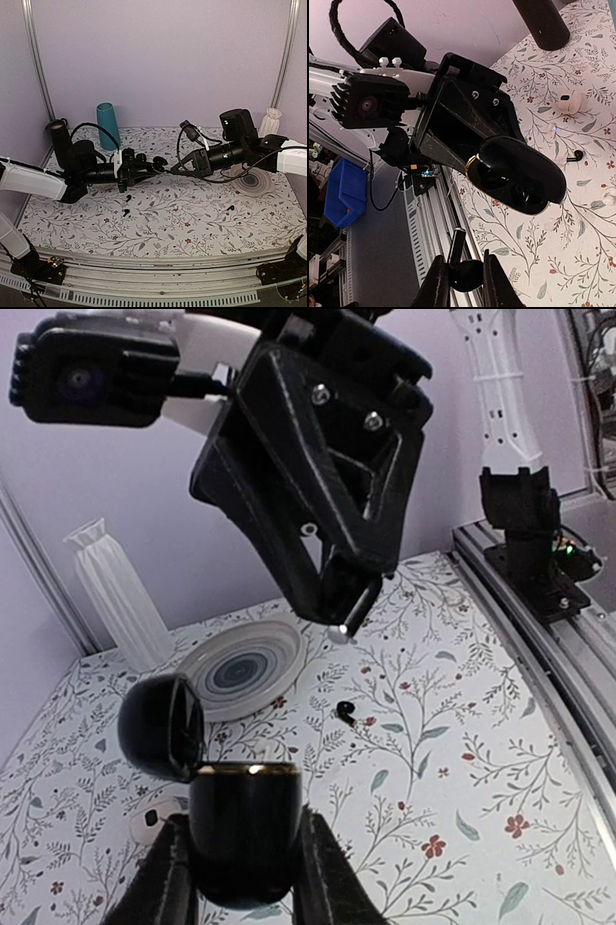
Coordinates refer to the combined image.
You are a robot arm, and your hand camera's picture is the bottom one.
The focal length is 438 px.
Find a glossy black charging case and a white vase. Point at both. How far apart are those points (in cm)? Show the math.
Glossy black charging case: at (244, 835), depth ~ 7.1 cm
White vase: at (122, 607), depth ~ 62.5 cm
Offset in the image plane ~ 18.3 cm
Depth offset = 62.5 - 7.1 = 55.4 cm
Total distance = sqrt(offset in the image plane**2 + depth offset**2) = sqrt(18.3**2 + 55.4**2) = 58.3 cm
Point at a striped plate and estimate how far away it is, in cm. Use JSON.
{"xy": [244, 668], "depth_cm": 55.6}
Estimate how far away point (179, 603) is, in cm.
80.3
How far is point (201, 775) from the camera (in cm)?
7.5
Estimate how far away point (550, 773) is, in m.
0.264
